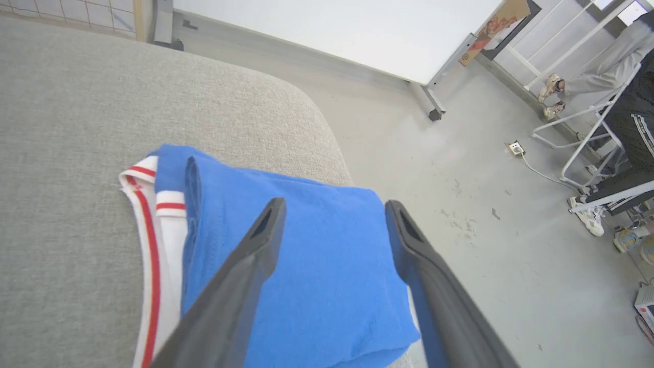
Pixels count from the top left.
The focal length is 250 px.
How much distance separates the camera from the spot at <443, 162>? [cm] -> roughly 120.2 cm
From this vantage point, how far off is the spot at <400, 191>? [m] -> roughly 0.935 m
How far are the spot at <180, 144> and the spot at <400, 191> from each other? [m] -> roughly 0.827 m
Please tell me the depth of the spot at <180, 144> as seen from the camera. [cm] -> roughly 21.4 cm
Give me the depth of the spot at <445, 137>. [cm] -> roughly 133.9 cm
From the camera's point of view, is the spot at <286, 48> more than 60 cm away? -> yes
